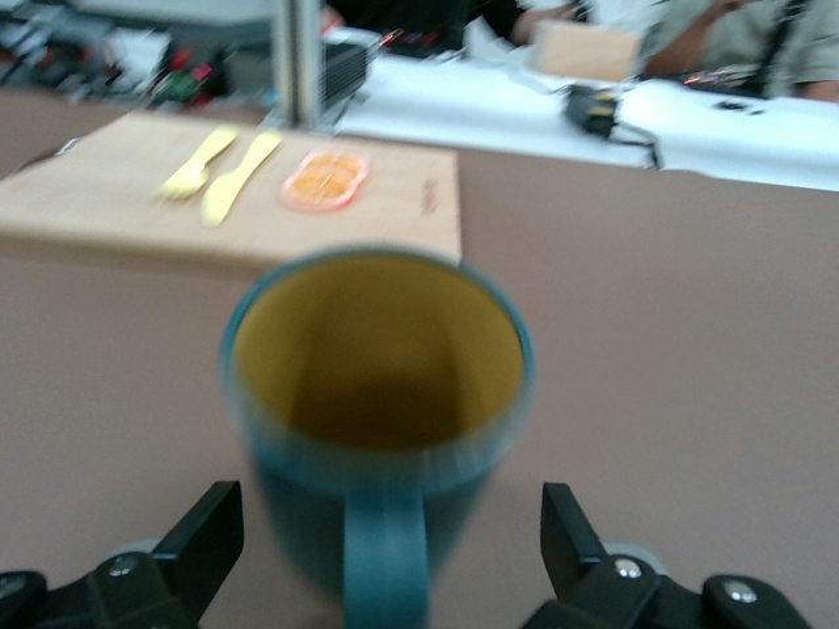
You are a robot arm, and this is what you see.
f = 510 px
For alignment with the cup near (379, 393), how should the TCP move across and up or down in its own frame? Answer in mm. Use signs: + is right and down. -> (-6, -33)
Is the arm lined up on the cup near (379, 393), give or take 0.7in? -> no
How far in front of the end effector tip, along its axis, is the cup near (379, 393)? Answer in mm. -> 25
